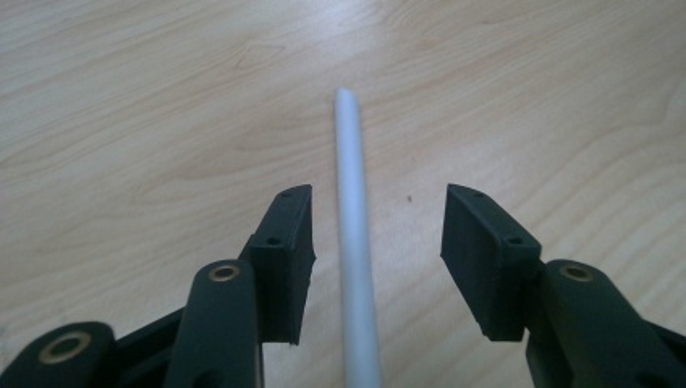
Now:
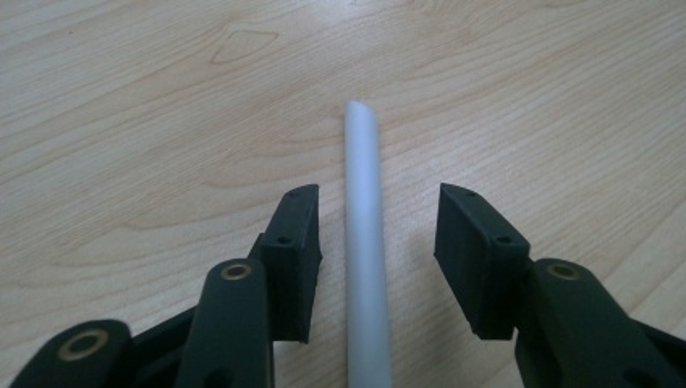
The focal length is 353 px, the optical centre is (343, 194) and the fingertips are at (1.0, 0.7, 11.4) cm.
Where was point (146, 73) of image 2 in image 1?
[188, 76]
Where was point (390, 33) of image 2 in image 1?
[368, 43]
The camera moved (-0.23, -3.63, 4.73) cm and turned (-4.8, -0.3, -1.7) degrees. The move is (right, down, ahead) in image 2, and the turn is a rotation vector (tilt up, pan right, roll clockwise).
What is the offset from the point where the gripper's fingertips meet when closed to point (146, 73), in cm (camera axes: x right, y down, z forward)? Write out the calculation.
Match in image 1: (188, 76)
Lens distortion: small
With the camera's turn undone = (188, 76) rotated by (4.8, 0.3, 1.7) degrees = (189, 38)
Shift in x = 189 - 146 = 43 px
Pixels from centre = 189 - 343 = -154 px
Depth = (focal length * move right - pixels from centre * move ahead) / shift = (353 * (-0.23) - (-154) * 4.73) / 43 = (-81.19 - (-728.42)) / 43 = 647.23 / 43 = 15.1 cm
Right of the camera = (x - centre x) * depth / focal length = (146 - 343) * 15.1 / 353 = -8.4 cm
Down from the camera = (y - centre y) * depth / focal length = (73 - 194) * 15.1 / 353 = -5.2 cm
Offset = (right, down, depth) - fingertips = (-8.4, -5.2, 15.1) - (1.0, 0.7, 11.4) = (-9.4, -5.9, 3.7) cm
Is that point where the fingertips would close? no
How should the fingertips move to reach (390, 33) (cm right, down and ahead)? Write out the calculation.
Match in image 1: (368, 43)
Lens distortion: small
With the camera's turn undone = (368, 43) rotated by (4.8, 0.3, 1.7) degrees = (376, 7)
Shift in y = 7 - 33 = -26 px
Pixels from centre = 7 - 194 = -187 px
Depth = (focal length * move down - pixels from centre * move ahead) / shift = (353 * (-3.63) - (-187) * 4.73) / (-26) = (-1281.39 - (-884.51)) / (-26) = -396.88 / (-26) = 15.3 cm
Right of the camera = (x - centre x) * depth / focal length = (390 - 343) * 15.3 / 353 = 2.0 cm
Down from the camera = (y - centre y) * depth / focal length = (33 - 194) * 15.3 / 353 = -7.0 cm
Offset = (right, down, depth) - fingertips = (2.0, -7.0, 15.3) - (1.0, 0.7, 11.4) = (1.0, -7.7, 3.9) cm
Is that point where the fingertips would close? no
